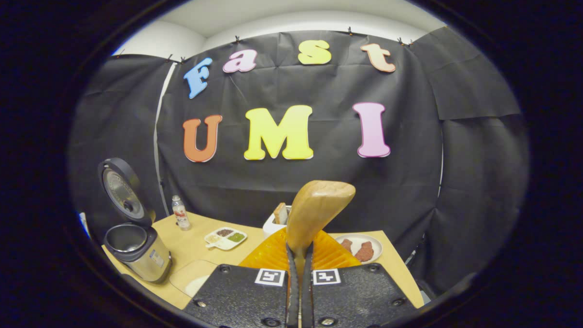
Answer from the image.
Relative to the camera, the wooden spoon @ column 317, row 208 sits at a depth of 8.8 centimetres.
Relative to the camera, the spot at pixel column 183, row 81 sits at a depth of 80.4 centimetres.
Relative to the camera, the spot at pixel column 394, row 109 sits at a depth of 62.9 centimetres.
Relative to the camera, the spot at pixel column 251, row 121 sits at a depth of 78.0 centimetres.
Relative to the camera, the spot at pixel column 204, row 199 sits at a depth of 80.9 centimetres.
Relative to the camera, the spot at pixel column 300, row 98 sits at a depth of 75.5 centimetres.
